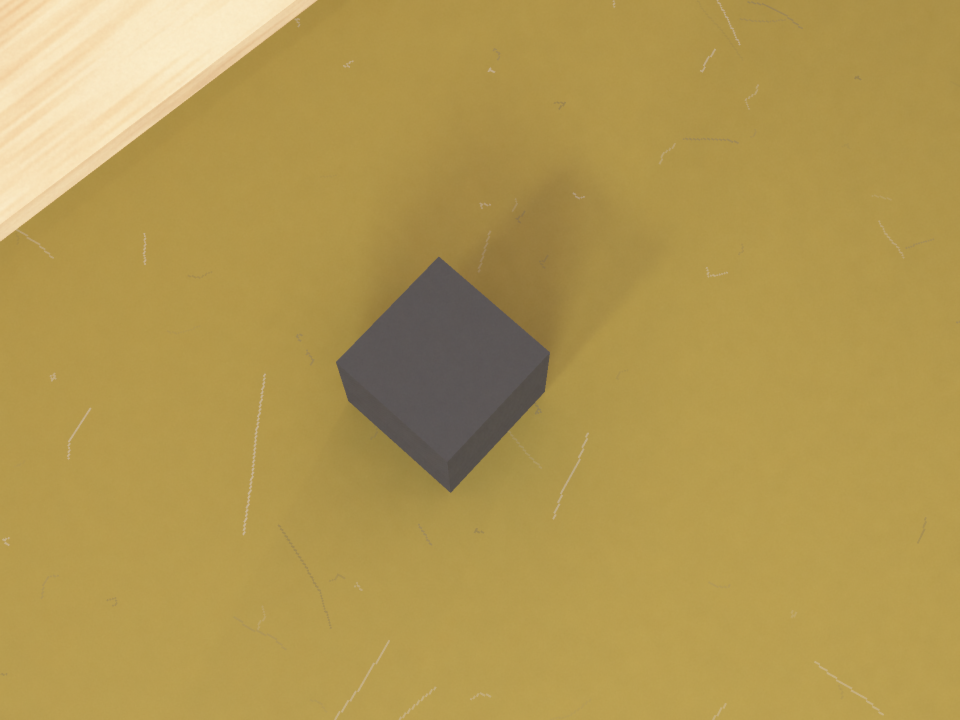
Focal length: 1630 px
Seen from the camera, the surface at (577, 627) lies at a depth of 11.9 inches.
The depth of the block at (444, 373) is 11.3 inches.
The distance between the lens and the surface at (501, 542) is 12.1 inches.
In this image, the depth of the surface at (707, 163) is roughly 12.9 inches.
